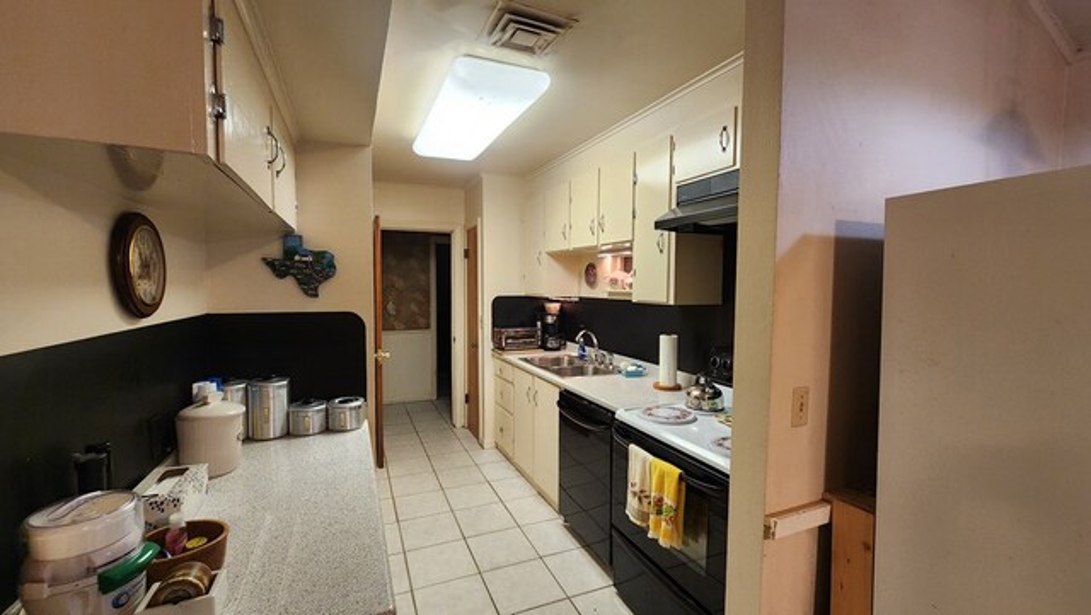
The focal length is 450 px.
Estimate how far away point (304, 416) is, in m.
1.97
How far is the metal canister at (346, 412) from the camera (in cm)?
202.7
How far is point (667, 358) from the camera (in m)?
2.51
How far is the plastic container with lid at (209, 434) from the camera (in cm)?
154.0
